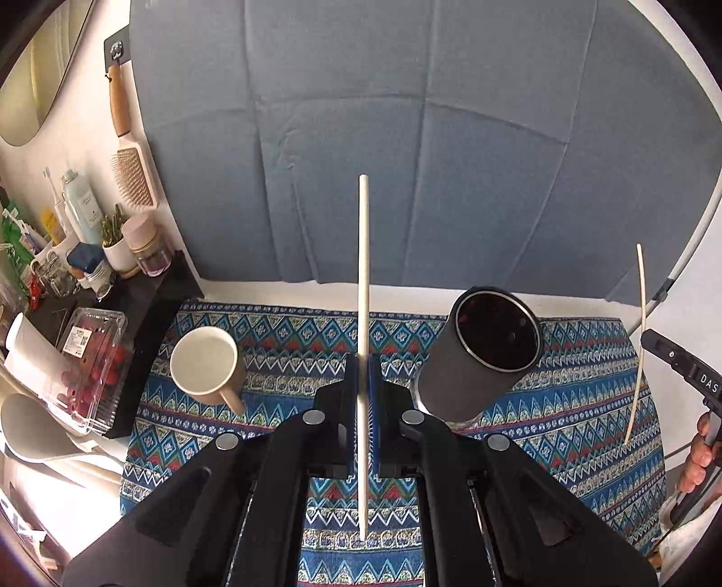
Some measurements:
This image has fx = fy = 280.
Which is the closer of the two, the point at (x=437, y=496) or the point at (x=548, y=381)? Answer in a sentence.
Of the point at (x=437, y=496) and the point at (x=548, y=381), the camera is closer to the point at (x=437, y=496).
Tell me how far into the scene the point at (x=221, y=247) sits, measured from the camera. In inches, please. Answer in a sentence.
The point at (x=221, y=247) is at a depth of 16.7 inches.
Where along the depth axis is the point at (x=258, y=453), counting from the camera? In inches, please. Answer in a sentence.
Along the camera's viewing axis, the point at (x=258, y=453) is 2.4 inches out.
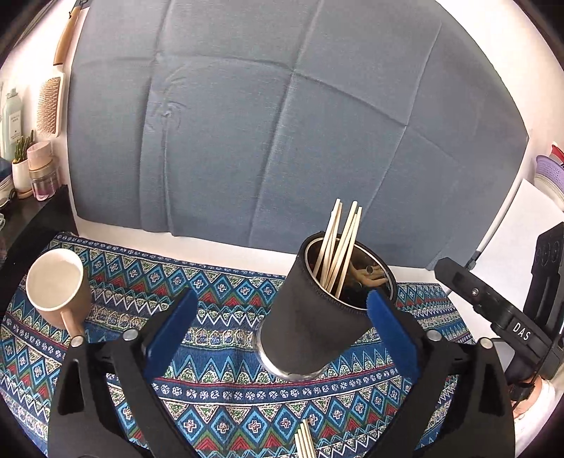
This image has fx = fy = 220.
Which is the closer of the two, the point at (x=369, y=122) or the point at (x=212, y=257)? Answer in a sentence.
Of the point at (x=369, y=122) and the point at (x=212, y=257), the camera is closer to the point at (x=369, y=122).
Tell me how far into the scene the point at (x=227, y=134) sits, measured from the camera. In inches, please. Answer in a sentence.
The point at (x=227, y=134) is at a depth of 11.2 inches.
Where along the depth axis is the point at (x=382, y=192), counting from the camera? In inches, please. Answer in a sentence.
Along the camera's viewing axis, the point at (x=382, y=192) is 14.5 inches out.
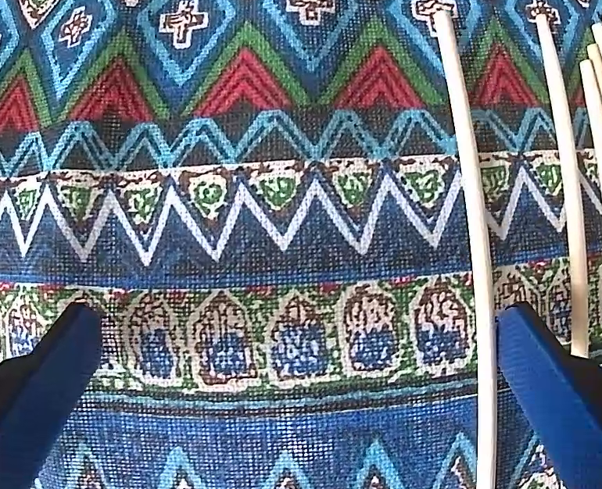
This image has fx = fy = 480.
Tell me how far into the scene the point at (x=445, y=483) sits, measured from the camera. In inches, please. Answer in a sentence.
The point at (x=445, y=483) is at a depth of 6.6 inches.
Where along the depth axis is the point at (x=372, y=342), counting from the camera? In inches, please. Answer in a sentence.
Along the camera's viewing axis, the point at (x=372, y=342) is 6.7 inches out.
